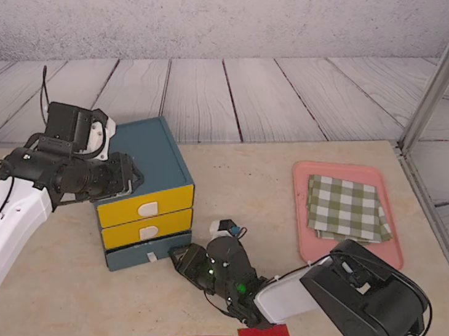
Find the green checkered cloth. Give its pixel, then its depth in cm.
(338, 210), 108.1 cm
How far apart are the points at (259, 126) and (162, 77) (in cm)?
30.5
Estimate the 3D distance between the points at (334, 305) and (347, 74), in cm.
72.9
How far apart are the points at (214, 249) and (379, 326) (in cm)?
31.8
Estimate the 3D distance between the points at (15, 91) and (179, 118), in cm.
41.6
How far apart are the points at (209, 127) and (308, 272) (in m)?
0.694
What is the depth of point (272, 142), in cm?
126.6
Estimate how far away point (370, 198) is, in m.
1.106
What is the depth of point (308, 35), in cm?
103.3
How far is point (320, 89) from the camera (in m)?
1.154
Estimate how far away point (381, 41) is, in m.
1.043
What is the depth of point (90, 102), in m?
1.178
